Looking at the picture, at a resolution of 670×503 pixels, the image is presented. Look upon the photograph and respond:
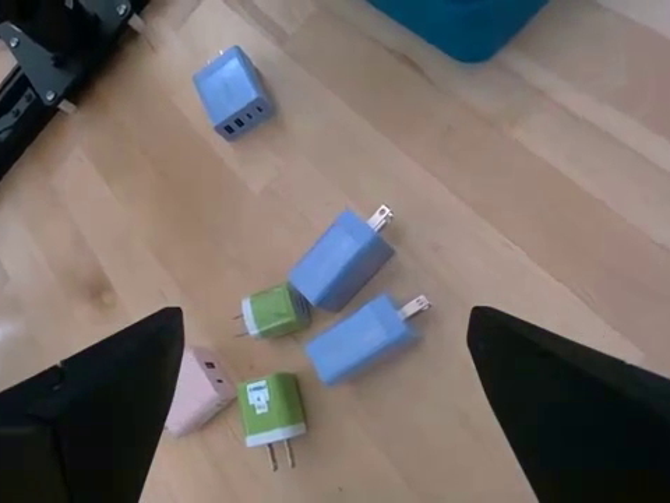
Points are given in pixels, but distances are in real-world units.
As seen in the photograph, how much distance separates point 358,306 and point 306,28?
0.224m

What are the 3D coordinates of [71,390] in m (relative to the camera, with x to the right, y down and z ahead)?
(-0.038, 0.020, 0.062)

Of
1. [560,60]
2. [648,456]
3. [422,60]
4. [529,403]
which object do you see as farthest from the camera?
[422,60]

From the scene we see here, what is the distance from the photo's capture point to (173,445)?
31.6 cm

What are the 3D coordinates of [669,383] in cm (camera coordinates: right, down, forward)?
(5.0, 2.0, 7.3)

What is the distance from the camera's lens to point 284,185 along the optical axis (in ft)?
1.093

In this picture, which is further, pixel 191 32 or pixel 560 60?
pixel 191 32

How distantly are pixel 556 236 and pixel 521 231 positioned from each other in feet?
0.059

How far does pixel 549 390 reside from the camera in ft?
0.273

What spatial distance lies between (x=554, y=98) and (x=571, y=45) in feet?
0.116

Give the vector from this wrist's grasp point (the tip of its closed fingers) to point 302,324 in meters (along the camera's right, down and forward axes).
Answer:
(-0.021, 0.029, 0.183)

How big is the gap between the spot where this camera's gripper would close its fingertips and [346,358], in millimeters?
145

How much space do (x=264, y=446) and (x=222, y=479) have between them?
3.9cm

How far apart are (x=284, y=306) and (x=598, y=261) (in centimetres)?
17.8

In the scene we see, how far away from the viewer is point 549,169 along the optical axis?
0.278m

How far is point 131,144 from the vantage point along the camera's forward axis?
0.392 m

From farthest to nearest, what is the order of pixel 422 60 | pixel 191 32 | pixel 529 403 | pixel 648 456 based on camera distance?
pixel 191 32
pixel 422 60
pixel 529 403
pixel 648 456

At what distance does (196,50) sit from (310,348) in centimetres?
29.1

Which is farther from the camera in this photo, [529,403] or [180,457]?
[180,457]

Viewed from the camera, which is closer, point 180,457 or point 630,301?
point 630,301

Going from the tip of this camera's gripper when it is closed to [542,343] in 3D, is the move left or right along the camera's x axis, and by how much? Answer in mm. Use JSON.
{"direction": "right", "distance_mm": 38}

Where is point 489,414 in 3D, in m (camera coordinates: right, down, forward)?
(0.084, 0.090, 0.259)

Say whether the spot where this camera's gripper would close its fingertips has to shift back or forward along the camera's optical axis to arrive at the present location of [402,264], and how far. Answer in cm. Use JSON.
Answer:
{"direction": "forward", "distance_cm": 18.3}

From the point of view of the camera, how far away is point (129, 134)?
39.6 cm

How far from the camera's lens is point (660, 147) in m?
0.263

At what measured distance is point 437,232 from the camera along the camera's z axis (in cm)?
29.0

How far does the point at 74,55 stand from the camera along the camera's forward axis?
0.410 meters
